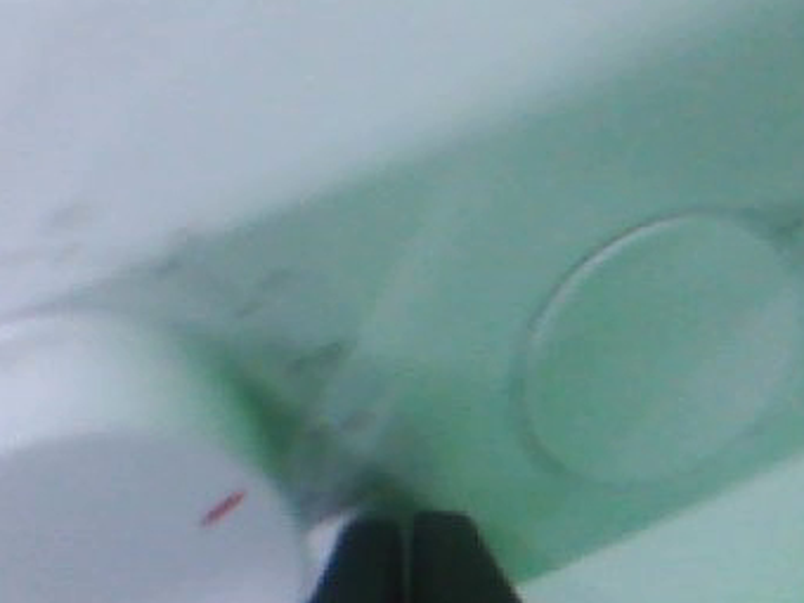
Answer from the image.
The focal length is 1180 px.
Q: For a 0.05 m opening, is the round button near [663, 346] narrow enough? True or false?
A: true
